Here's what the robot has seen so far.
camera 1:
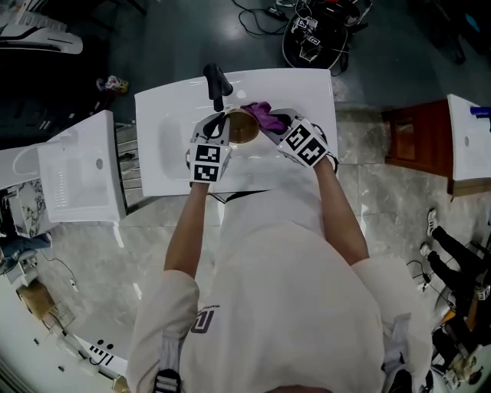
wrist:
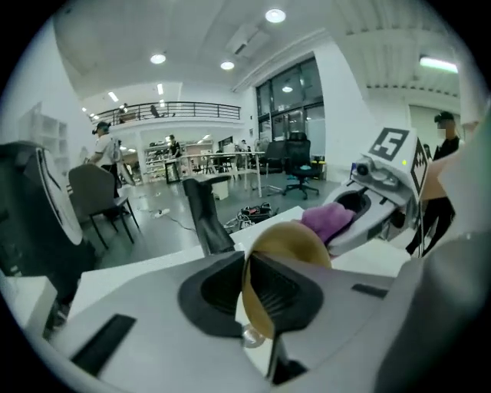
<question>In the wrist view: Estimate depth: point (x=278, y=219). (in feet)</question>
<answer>Around 1 foot.</answer>
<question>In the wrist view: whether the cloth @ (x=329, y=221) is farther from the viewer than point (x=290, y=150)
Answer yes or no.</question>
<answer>No.</answer>
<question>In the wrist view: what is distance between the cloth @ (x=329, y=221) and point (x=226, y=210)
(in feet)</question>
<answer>Straight line: 5 feet.</answer>
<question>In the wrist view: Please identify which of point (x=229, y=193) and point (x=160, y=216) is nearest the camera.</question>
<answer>Point (x=160, y=216).</answer>
